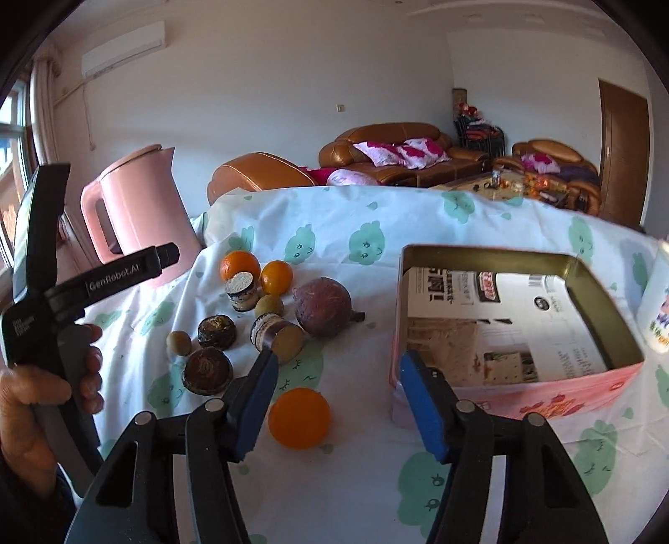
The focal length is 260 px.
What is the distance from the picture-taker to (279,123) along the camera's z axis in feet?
6.86

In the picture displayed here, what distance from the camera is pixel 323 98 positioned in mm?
2192

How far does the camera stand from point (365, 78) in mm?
2303

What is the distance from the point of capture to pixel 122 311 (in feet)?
0.98

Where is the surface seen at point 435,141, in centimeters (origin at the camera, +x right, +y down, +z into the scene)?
(130.3, -195.8, 285.5)

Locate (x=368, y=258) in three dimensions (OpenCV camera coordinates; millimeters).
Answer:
(36, -35, 302)

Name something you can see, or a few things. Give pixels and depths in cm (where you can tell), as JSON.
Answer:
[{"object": "lone orange", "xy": [300, 417], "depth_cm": 13.4}, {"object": "purple round fruit", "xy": [321, 307], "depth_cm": 19.0}, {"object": "printed white mug", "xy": [656, 310]}, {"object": "cloud-print tablecloth", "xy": [334, 234], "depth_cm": 32.7}, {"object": "open pink tin", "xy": [517, 389], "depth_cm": 9.9}]

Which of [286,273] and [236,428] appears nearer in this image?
[236,428]

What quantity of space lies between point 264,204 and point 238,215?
0.145 feet

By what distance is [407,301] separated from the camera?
230 millimetres

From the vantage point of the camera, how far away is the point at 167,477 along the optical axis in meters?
0.05

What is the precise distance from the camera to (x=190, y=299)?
0.28m

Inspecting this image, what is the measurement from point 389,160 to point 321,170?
103.8 cm

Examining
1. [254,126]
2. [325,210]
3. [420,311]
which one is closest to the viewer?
[420,311]

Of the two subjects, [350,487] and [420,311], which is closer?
[350,487]

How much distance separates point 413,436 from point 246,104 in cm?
260.6

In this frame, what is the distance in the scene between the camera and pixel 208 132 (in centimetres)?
175.3

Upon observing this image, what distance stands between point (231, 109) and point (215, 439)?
255.5 cm
